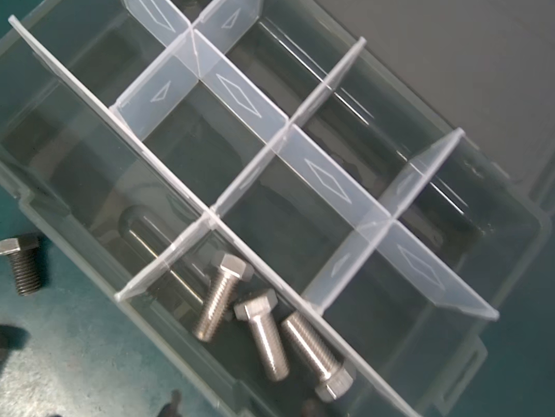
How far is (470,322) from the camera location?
0.211 meters

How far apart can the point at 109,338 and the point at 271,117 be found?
16.5cm

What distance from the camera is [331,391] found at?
0.668 ft

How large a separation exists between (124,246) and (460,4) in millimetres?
306

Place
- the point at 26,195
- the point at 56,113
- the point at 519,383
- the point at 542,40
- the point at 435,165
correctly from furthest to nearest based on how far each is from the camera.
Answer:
the point at 542,40, the point at 519,383, the point at 56,113, the point at 435,165, the point at 26,195

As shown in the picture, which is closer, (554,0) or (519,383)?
(519,383)

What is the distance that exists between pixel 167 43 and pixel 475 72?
0.750 ft

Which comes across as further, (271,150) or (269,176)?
(269,176)

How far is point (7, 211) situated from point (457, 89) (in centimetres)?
33.2

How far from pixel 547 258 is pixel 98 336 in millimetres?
316

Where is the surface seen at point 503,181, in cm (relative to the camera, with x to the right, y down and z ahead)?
(13.1, -1.4, 22.3)

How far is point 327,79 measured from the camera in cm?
19.8

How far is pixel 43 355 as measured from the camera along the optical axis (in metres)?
0.204

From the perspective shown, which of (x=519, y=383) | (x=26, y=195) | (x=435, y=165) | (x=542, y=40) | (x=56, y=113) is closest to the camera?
(x=26, y=195)

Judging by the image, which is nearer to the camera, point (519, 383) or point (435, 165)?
point (435, 165)

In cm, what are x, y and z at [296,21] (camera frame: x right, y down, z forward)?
(1.1, -11.5, 23.8)

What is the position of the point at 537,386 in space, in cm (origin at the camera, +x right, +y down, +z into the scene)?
(17.5, 11.4, 25.5)

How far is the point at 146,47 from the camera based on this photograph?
239 mm

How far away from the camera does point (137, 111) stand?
19.6cm

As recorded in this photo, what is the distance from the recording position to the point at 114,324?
0.214 meters

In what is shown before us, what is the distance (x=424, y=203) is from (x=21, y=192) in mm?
250

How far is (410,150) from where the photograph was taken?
0.257 metres

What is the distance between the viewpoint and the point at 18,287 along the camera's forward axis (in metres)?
0.194
